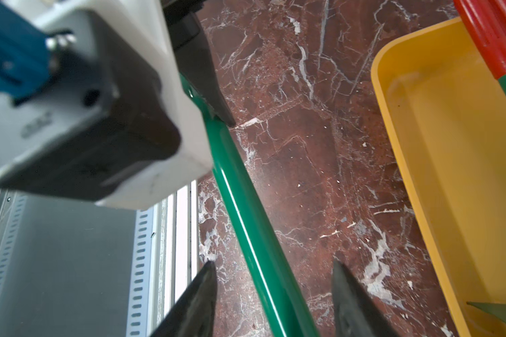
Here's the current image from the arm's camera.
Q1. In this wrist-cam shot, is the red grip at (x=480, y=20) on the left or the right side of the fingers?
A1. Right for the red grip at (x=480, y=20).

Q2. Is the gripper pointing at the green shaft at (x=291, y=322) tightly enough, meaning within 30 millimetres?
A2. no

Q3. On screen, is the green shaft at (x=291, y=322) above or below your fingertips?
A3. In the photo, the green shaft at (x=291, y=322) is below the fingertips.

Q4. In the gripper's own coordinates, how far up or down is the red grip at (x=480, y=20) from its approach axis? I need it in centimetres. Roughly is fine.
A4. You'd move 9 centimetres up.

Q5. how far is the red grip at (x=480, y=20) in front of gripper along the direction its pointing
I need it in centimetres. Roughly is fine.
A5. About 23 centimetres along the axis.

